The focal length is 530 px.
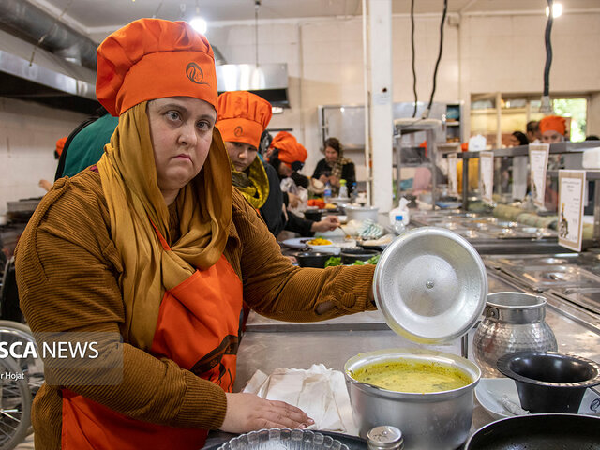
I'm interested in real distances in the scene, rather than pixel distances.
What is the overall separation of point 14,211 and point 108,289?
5389mm

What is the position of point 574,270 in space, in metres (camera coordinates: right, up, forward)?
(1.13, -0.19, 2.17)

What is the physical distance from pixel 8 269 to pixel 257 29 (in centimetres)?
680

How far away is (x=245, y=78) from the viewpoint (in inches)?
299

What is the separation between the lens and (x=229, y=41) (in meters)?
8.85

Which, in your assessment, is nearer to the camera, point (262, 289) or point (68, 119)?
point (262, 289)

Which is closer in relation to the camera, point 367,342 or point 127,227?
point 127,227

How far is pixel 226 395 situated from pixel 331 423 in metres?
0.22

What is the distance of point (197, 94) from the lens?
118 cm

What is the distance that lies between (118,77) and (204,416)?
768 mm

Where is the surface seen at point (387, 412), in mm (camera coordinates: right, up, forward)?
(142, -305, 856)

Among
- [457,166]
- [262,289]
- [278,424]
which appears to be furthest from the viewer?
[457,166]

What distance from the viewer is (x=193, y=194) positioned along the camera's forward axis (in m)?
1.31

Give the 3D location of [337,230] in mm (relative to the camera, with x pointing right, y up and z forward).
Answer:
(238, -33, 3389)

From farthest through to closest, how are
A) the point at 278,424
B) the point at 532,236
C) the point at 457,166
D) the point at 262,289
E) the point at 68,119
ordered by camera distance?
the point at 68,119 > the point at 457,166 > the point at 532,236 > the point at 262,289 > the point at 278,424

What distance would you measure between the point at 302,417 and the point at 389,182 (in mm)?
2998

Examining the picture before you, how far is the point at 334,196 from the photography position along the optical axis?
7.31 m

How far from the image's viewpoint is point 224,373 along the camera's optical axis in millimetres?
1221

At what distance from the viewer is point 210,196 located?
4.22 ft

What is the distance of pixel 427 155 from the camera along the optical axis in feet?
16.7

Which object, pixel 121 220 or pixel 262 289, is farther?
pixel 262 289

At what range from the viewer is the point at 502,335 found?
1099 mm

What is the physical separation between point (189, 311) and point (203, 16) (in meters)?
7.86
